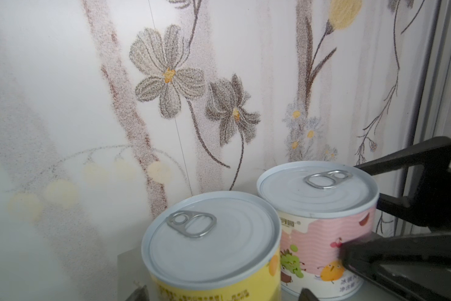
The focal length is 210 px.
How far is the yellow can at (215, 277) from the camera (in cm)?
9.9
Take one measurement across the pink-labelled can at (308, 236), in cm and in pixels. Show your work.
Real span ≈ 9.4 cm
Edge pixels: (298, 294), (323, 161)
Span in the image = √((323 − 298)² + (294 − 161)²) = 135 px
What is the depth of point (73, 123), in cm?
23.6
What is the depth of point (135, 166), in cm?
27.9
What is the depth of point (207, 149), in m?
0.319
